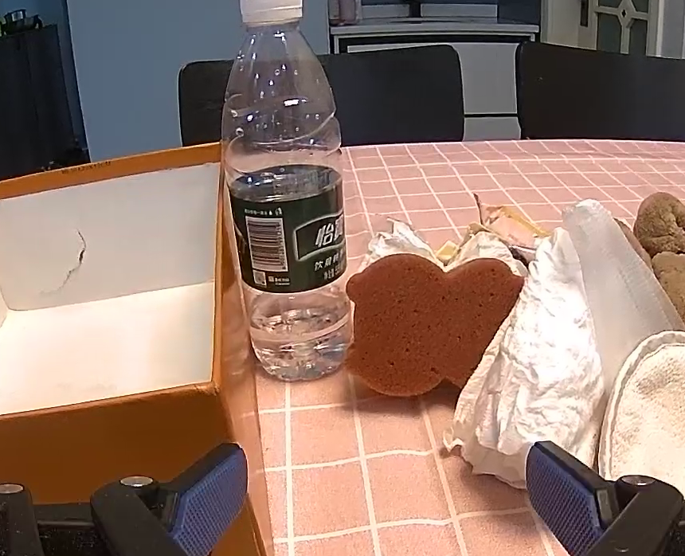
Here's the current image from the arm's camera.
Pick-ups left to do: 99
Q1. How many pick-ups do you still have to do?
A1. 99 pick-ups

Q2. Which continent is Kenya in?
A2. Africa

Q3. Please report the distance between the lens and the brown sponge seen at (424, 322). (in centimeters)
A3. ~31.7 centimetres

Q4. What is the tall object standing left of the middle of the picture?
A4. A clear plastic bottle

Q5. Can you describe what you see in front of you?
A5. A table with a pink and white checked cloth holds an open orange box with a white inside, a clear plastic bottle and a brown sponge-like piece. Crumpled white material and a few other items are piled on the right. Dark chairs and a pale cabinet are in the background.

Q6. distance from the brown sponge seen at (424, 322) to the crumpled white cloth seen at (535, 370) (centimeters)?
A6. ~8.4 centimetres

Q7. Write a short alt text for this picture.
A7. Assorted household items sit on a checked tablecloth in front of a robot's gripper.

